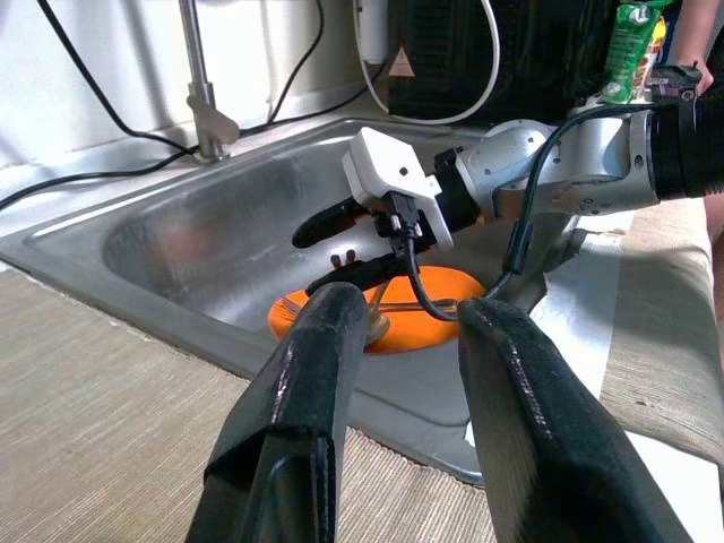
How much is the distance from the point at [114, 420] to the point at [380, 88]?
a: 17.2 cm
b: 34.1 cm
c: 67.8 cm
Answer: c
Can you tell if the point at [68, 300] is more than 10 cm away from the camera?
a: Yes
b: No
Answer: a
For this image, determine the depth of the point at [114, 420].
a: 10.7 cm
b: 20.4 cm
Answer: b
The point at [80, 421] — depth?
a: 20.4 cm
b: 42.5 cm
Answer: a
Camera-to-point at [377, 203] range?
a: 82.3 cm
b: 27.7 cm
c: 47.7 cm
Answer: b
I'd like to know the distance between the point at [474, 67] and the point at [68, 300].
a: 56.1 cm
b: 80.5 cm
c: 39.1 cm
Answer: a
How much larger is the depth of the point at [380, 88] than that of the point at [540, 425]?
a: 68.8 cm
b: 29.0 cm
c: 44.7 cm
Answer: a
What is the distance between the point at [80, 421] and the point at [540, 425], measured point to point?
a: 10.5 cm
b: 30.4 cm
c: 21.3 cm
d: 14.9 cm
Answer: c
